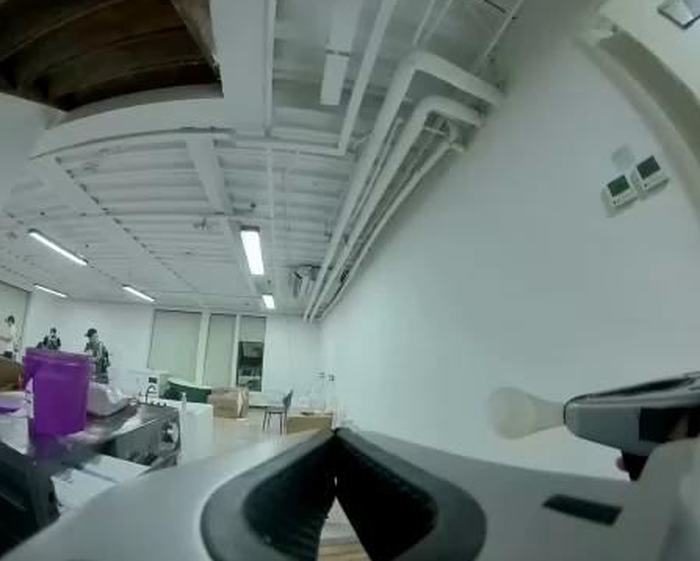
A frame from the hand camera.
In three-dimensional space, how far apart are the surface at 464,140 and the surface at 417,394? No need to be exact. Use a full sentence.

The direct distance between the surface at 464,140 and the surface at 417,394 works out to 1.6 metres.

What's the spatial distance between the surface at 295,372 and the surface at 378,198? No need to be exact. Use a full sentence.

The vector from the surface at 295,372 to the surface at 378,198 has a length of 3.8 metres.

camera to the surface at 428,386 distance pls
No need to be exact. Use a full sentence.

The surface at 428,386 appears at a camera distance of 1.4 metres.

How far back from the lens is the surface at 378,198? No need to be exact. Tell me briefly.

The surface at 378,198 sits 1.8 metres from the camera.

Which is nearer in depth, the surface at 464,140 or the surface at 505,271? Use a full sentence.

When the surface at 464,140 and the surface at 505,271 are compared by distance to the camera, the closer is the surface at 505,271.

how about the surface at 417,394, is it farther than 0.7 metres from the camera

yes

